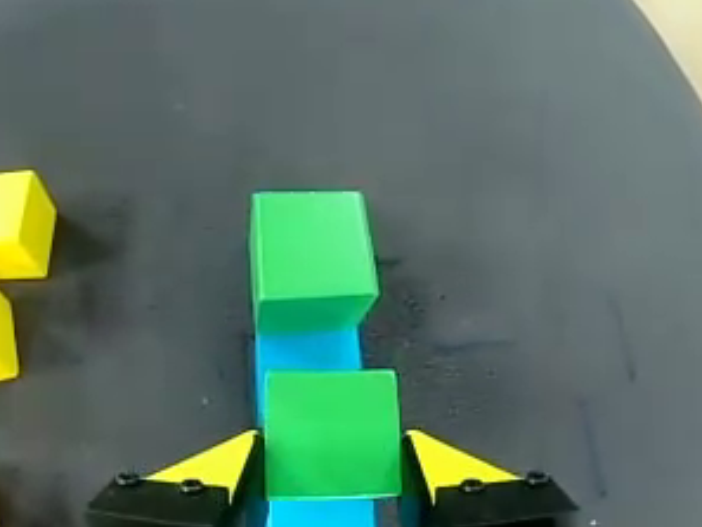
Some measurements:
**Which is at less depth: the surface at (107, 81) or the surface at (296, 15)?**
surface at (107, 81)

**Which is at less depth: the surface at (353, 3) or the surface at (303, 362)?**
surface at (303, 362)

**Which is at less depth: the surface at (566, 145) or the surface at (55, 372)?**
surface at (55, 372)

